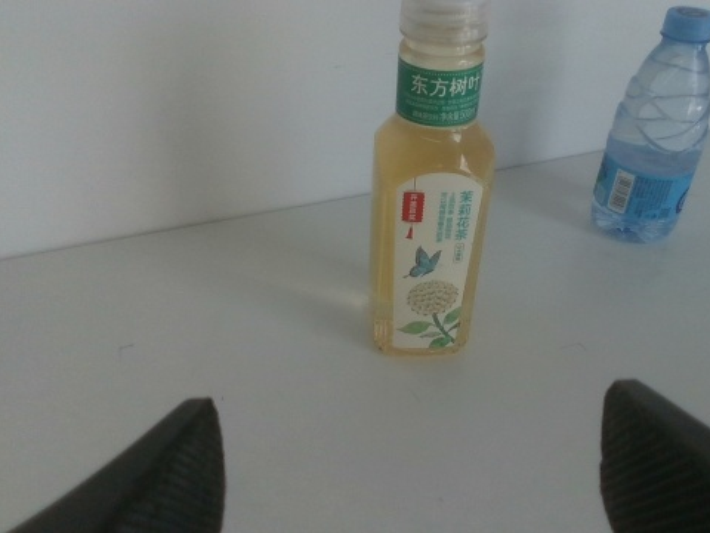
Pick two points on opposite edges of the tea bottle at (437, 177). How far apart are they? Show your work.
Physical span ≈ 5.8 cm
Edges: (372, 175), (491, 179)
Apparent span = √((491 - 372)² + (179 - 175)²) = 119 px
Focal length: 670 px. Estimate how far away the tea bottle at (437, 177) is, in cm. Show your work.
Distance = focal length · physical span / apparent span = 670 · 5.8 / 119 = 32.7 cm
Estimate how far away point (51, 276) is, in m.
0.443
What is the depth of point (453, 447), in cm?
34.3
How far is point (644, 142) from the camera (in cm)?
46.2
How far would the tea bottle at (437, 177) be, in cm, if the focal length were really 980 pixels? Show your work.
Distance = focal length · physical span / apparent span = 980 · 5.8 / 119 = 47.8 cm
